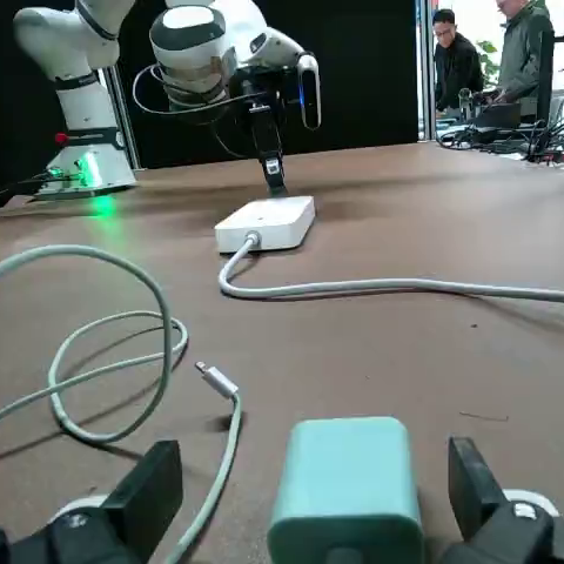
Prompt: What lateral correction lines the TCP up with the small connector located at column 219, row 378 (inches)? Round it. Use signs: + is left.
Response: +2

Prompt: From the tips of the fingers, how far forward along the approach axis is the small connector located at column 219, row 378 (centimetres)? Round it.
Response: 6

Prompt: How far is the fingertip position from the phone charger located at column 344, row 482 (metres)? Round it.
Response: 0.03

